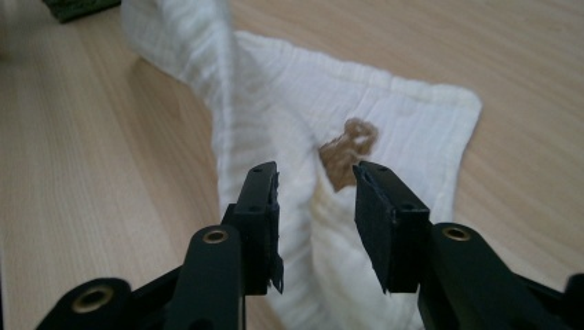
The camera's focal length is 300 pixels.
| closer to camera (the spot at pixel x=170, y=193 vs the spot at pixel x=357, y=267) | the spot at pixel x=357, y=267 |
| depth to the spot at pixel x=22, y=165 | 20.1 centimeters |
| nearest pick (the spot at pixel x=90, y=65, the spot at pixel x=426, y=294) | the spot at pixel x=426, y=294 |
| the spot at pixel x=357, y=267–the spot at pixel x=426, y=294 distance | 8.4 centimeters |
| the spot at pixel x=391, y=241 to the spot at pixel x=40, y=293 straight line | 17.7 centimeters |
